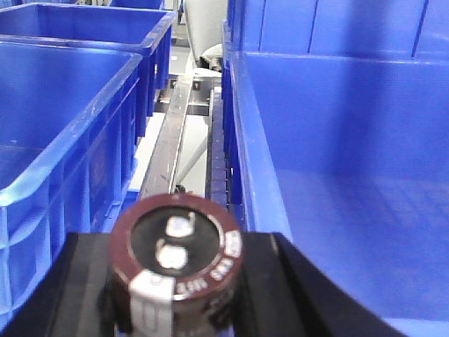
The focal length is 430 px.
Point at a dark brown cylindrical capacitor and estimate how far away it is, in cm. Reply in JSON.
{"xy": [177, 243], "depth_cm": 9.3}
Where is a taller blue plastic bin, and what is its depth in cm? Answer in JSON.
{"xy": [60, 23], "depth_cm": 98.9}
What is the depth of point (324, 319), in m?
0.074
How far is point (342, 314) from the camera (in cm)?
7.6
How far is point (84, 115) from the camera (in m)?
0.347
